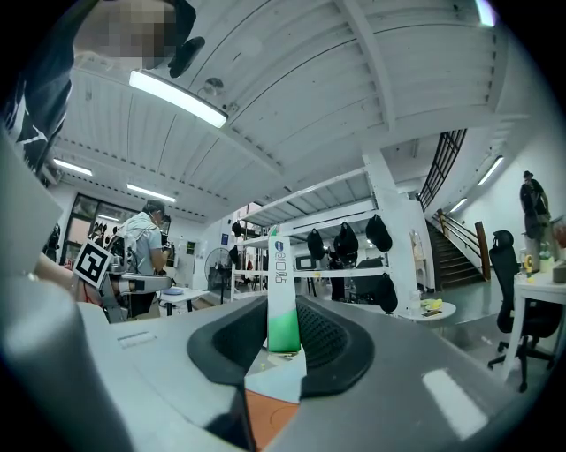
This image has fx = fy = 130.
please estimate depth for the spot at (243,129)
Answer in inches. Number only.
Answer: 64.5
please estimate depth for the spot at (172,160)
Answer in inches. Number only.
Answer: 77.4
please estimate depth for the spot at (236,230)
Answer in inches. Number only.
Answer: 80.8
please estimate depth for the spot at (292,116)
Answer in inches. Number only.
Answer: 58.9
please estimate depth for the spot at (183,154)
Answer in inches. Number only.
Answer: 75.2
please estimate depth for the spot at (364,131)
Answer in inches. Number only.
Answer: 62.0
